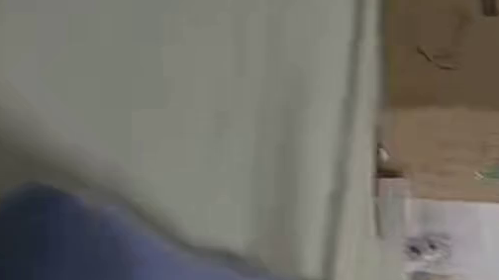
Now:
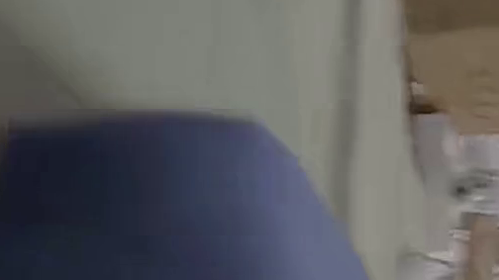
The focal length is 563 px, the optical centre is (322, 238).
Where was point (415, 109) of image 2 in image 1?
[381, 173]
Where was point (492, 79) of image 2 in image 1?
[452, 153]
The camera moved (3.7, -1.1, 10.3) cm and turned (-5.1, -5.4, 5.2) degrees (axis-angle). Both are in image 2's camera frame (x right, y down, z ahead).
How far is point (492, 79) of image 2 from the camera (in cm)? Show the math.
Same point in image 1: (452, 153)
Lens distortion: too large to triangulate
Depth ≈ 91.1 cm
